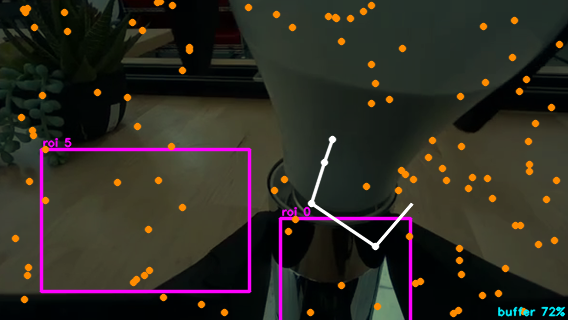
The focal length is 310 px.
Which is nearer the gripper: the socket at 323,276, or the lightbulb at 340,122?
the socket
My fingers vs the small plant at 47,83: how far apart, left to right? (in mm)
left 205 millimetres
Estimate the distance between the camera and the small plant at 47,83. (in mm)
237 millimetres
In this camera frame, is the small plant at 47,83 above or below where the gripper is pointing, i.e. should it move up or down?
up
